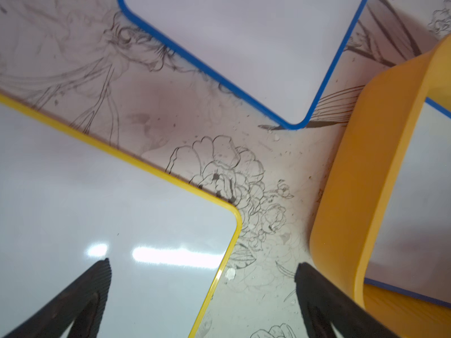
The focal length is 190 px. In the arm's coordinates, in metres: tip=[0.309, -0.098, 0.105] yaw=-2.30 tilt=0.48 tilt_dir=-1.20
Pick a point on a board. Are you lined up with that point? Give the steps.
Board: pixel (52, 203)
Where the gripper would land: (182, 216)
Offset right in the picture ~ -0.110 m
Offset up in the picture ~ 0.018 m
Picture right, in the arm's axes = (cos(yaw), sin(yaw)) = (cos(-2.30), sin(-2.30)) = (-0.666, -0.746)
Picture up, in the arm's axes = (-sin(yaw), cos(yaw)) = (0.746, -0.666)
Move = offset right * picture right + offset up * picture up = -0.110 * (-0.666, -0.746) + 0.018 * (0.746, -0.666) = (0.087, 0.070) m
Goal = tip + move = (0.309, -0.098) + (0.087, 0.070) = (0.396, -0.028) m
Distance to move = sqrt(0.087**2 + 0.070**2) = 0.112 m
Lined up (within 0.02 m)? 0.112 >= 0.02, so no
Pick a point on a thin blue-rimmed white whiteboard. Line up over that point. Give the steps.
Thin blue-rimmed white whiteboard: pixel (267, 47)
Where the gripper would land: (182, 216)
Offset right in the picture ~ 0.086 m
Offset up in the picture ~ 0.155 m
Picture right, in the arm's axes = (cos(yaw), sin(yaw)) = (cos(-2.30), sin(-2.30)) = (-0.666, -0.746)
Picture up, in the arm's axes = (-sin(yaw), cos(yaw)) = (0.746, -0.666)
Move = offset right * picture right + offset up * picture up = 0.086 * (-0.666, -0.746) + 0.155 * (0.746, -0.666) = (0.058, -0.167) m
Goal = tip + move = (0.309, -0.098) + (0.058, -0.167) = (0.367, -0.265) m
Distance to move = sqrt(0.058**2 + (-0.167)**2) = 0.177 m
Already lined up (within 0.02 m)? 0.177 >= 0.02, so no
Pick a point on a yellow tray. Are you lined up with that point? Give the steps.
Yellow tray: pixel (380, 115)
Where the gripper would land: (182, 216)
Offset right in the picture ~ 0.172 m
Offset up in the picture ~ 0.087 m
Picture right, in the arm's axes = (cos(yaw), sin(yaw)) = (cos(-2.30), sin(-2.30)) = (-0.666, -0.746)
Picture up, in the arm's axes = (-sin(yaw), cos(yaw)) = (0.746, -0.666)
Move = offset right * picture right + offset up * picture up = 0.172 * (-0.666, -0.746) + 0.087 * (0.746, -0.666) = (-0.050, -0.186) m
Goal = tip + move = (0.309, -0.098) + (-0.050, -0.186) = (0.259, -0.284) m
Distance to move = sqrt((-0.050)**2 + (-0.186)**2) = 0.193 m
Lined up (within 0.02 m)? 0.193 >= 0.02, so no
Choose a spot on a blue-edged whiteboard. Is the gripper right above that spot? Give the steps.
Blue-edged whiteboard: pixel (425, 263)
Where the gripper would land: (182, 216)
Offset right in the picture ~ 0.327 m
Offset up in the picture ~ -0.084 m
Picture right, in the arm's axes = (cos(yaw), sin(yaw)) = (cos(-2.30), sin(-2.30)) = (-0.666, -0.746)
Picture up, in the arm's axes = (-sin(yaw), cos(yaw)) = (0.746, -0.666)
Move = offset right * picture right + offset up * picture up = 0.327 * (-0.666, -0.746) + (-0.084) * (0.746, -0.666) = (-0.280, -0.188) m
Goal = tip + move = (0.309, -0.098) + (-0.280, -0.188) = (0.029, -0.286) m
Distance to move = sqrt((-0.280)**2 + (-0.188)**2) = 0.337 m
Lined up (within 0.02 m)? 0.337 >= 0.02, so no
